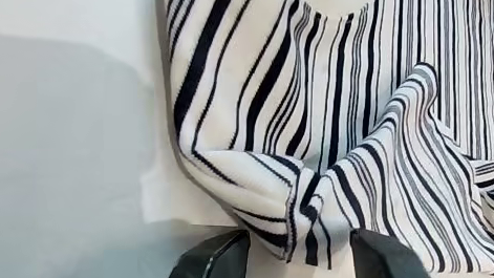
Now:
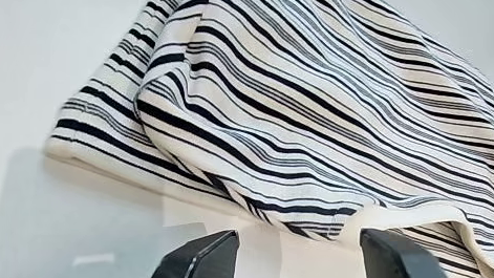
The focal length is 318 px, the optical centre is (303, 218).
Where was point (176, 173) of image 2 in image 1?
moved
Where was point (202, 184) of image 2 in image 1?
moved
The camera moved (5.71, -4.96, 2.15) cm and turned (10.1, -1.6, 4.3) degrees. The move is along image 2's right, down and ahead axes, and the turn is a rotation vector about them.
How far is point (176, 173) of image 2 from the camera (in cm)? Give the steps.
Match in image 1: it moved, so can't triangulate
Estimated depth ≈ 14.3 cm
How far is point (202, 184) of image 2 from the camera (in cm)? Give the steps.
Match in image 1: it moved, so can't triangulate
Estimated depth ≈ 14.8 cm
